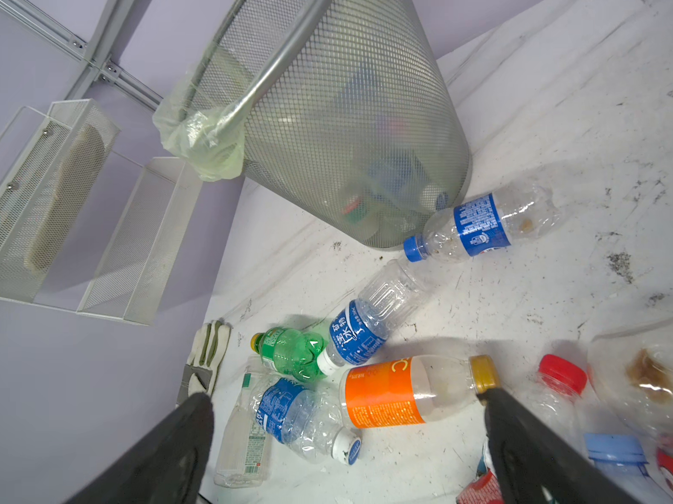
**Planning a pinch grasp on the blue-capped bottle at x=512, y=215: how wide is it? [cm] Roughly is fine. Say it as you would aloud.**
five centimetres

**Find the depth of the blue-capped bottle at x=512, y=215. [cm] Roughly is fine. Say it as you would aloud.**
twenty-eight centimetres

